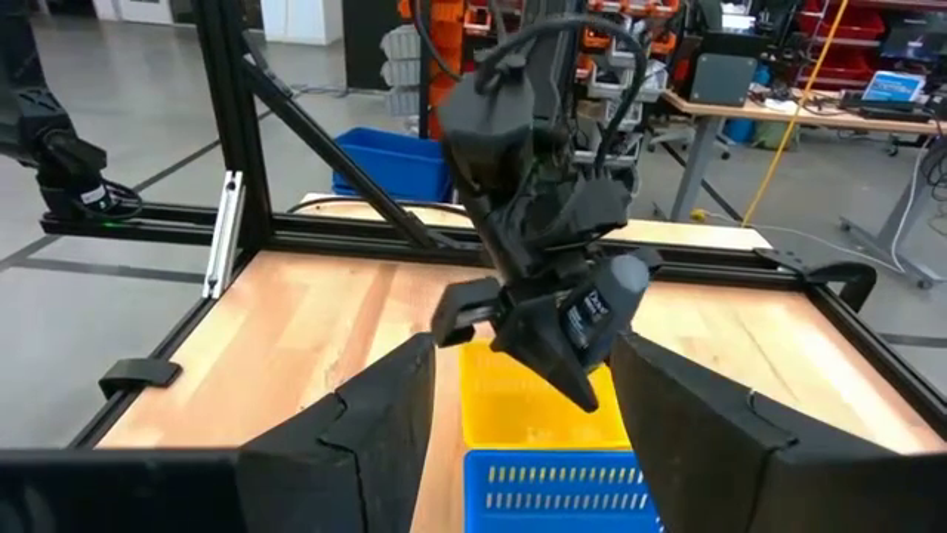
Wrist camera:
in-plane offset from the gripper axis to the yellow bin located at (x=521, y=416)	right 2.7 cm and down 19.4 cm
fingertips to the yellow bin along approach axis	22.7 cm
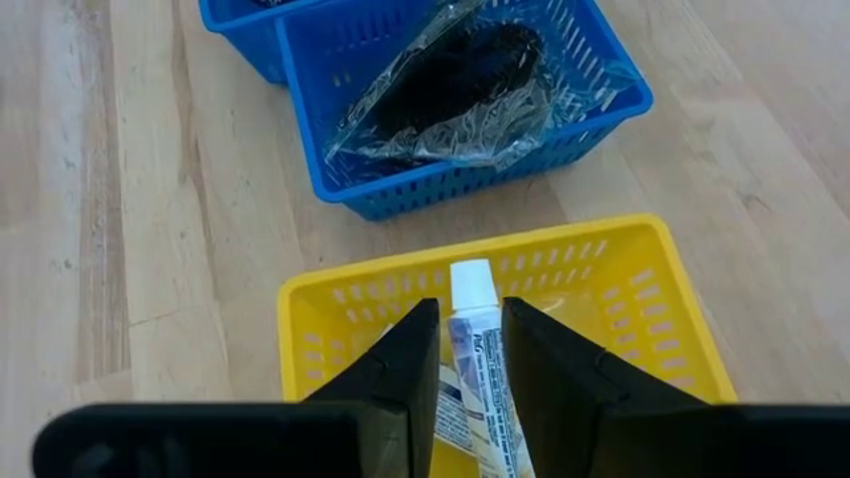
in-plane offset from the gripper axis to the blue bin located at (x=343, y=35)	left 5.6 cm and up 7.8 cm
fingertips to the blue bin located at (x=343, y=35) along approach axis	15.8 cm
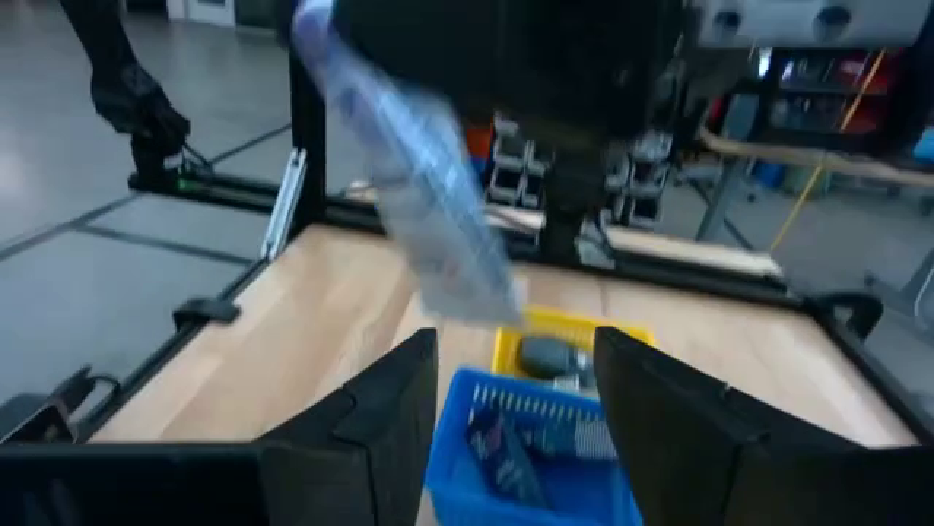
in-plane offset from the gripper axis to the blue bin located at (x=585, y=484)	right 7.8 cm and down 22.7 cm
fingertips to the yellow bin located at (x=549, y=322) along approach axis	32.5 cm
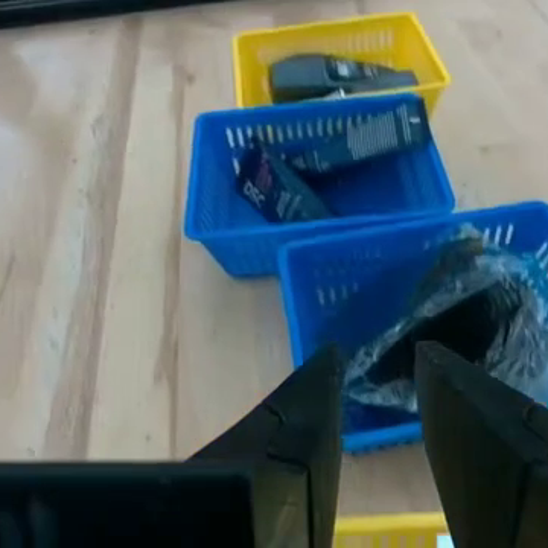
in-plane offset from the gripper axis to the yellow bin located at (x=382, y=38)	right 3.3 cm and up 9.8 cm
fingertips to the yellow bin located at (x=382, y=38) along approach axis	36.0 cm
